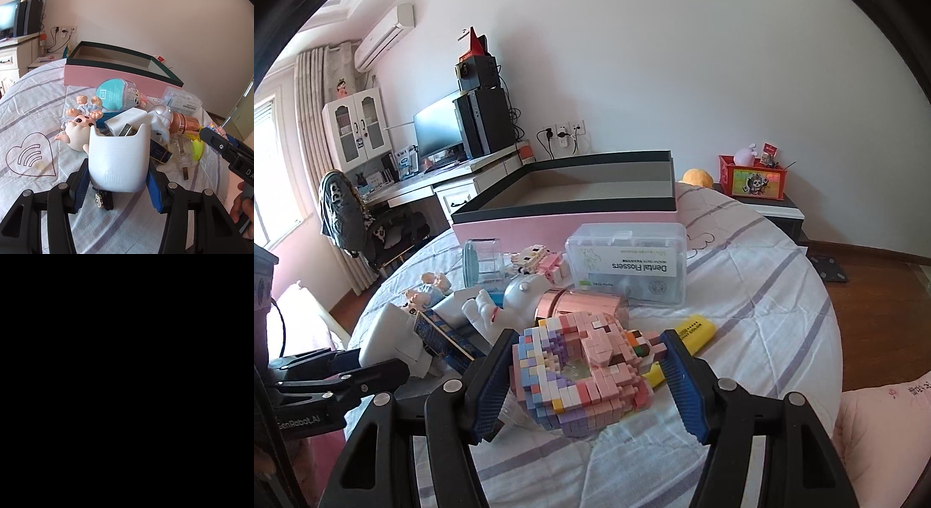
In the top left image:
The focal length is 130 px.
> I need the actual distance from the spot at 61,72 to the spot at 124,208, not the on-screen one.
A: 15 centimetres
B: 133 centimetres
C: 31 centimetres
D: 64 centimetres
C
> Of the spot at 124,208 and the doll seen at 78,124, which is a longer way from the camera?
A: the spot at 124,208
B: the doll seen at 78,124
B
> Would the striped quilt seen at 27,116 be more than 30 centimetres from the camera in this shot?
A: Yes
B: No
B
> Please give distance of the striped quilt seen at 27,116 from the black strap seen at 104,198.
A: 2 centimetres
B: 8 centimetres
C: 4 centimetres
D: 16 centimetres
D
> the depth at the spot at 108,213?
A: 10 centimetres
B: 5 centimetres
A
